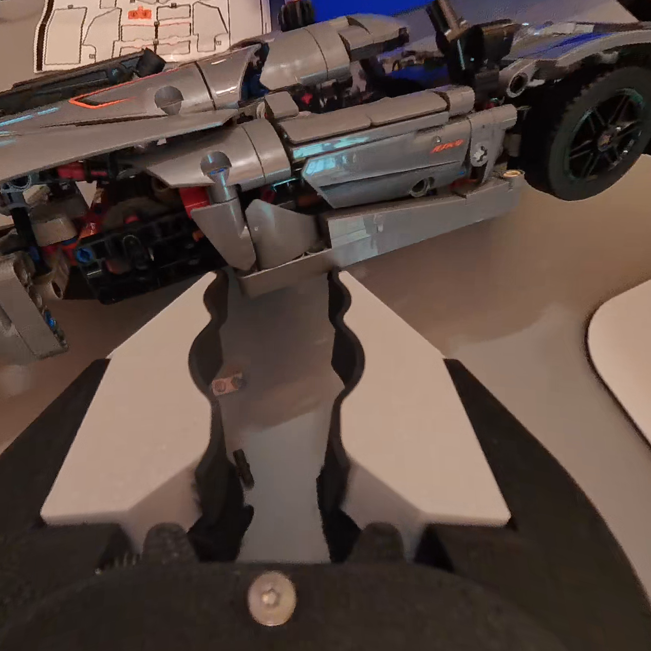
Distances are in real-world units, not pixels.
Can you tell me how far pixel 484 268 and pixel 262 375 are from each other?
129 mm

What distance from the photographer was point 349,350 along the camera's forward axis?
0.341 feet

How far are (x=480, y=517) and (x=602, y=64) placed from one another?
14.8 centimetres

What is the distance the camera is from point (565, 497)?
71 millimetres

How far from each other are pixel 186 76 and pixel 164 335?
77 millimetres

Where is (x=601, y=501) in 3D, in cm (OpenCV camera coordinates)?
(11.7, 7.6, 19.9)

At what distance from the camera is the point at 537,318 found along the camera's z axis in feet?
0.732

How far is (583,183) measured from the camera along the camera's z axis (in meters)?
0.159

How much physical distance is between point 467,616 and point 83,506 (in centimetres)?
5.4

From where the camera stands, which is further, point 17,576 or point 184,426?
point 184,426

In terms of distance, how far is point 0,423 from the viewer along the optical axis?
185mm

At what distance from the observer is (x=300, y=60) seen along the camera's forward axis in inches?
4.91

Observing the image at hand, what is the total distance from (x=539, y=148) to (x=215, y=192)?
0.111m

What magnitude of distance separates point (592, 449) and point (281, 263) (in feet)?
0.558

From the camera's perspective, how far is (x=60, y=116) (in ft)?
0.337

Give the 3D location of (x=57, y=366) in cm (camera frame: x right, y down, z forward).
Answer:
(-13.7, 2.0, 19.6)

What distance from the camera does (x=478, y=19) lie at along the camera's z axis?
0.286 metres

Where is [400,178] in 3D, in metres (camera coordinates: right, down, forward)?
(0.022, -0.047, 0.132)

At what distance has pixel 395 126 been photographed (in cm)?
12.1
